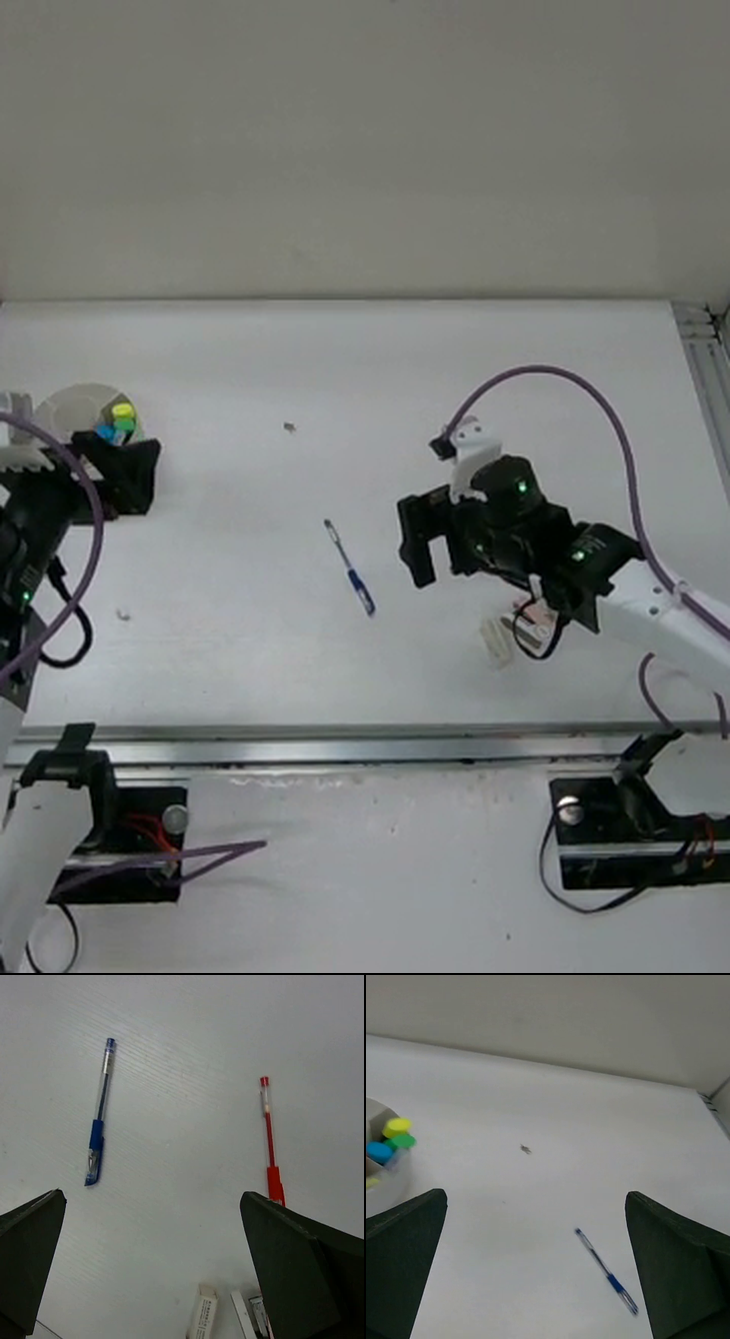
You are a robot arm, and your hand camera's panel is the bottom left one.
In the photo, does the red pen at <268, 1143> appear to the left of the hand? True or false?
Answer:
False.
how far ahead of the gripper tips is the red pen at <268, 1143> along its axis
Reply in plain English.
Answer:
Projected onto the approach axis, the distance from the fingertips to the red pen at <268, 1143> comes to 10.6 centimeters.
